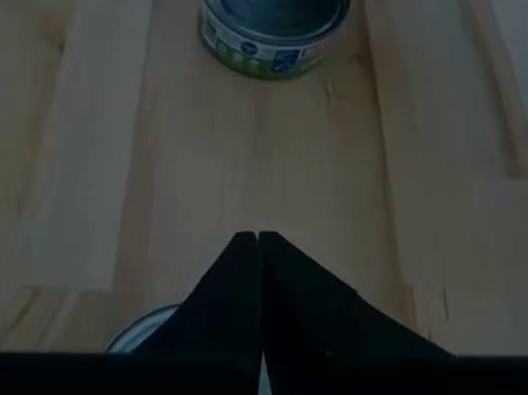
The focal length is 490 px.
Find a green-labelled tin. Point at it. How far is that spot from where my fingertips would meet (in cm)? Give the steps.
Where the fingertips would meet: pixel (255, 251), depth ≈ 10.9 cm
Green-labelled tin: pixel (273, 6), depth ≈ 27.0 cm
Forward = object depth − fingertip depth = 27.0 − 10.9 = 16.1 cm
Right of the fingertips ≈ 2.6 cm
Down from the fingertips ≈ -10.8 cm
Straight-line distance = √(forward² + right² + down²) = √(16.1² + 2.6² + (-10.8)²) = 19.6 cm
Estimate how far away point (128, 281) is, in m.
0.23
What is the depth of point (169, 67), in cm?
28.4
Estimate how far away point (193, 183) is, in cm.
25.2
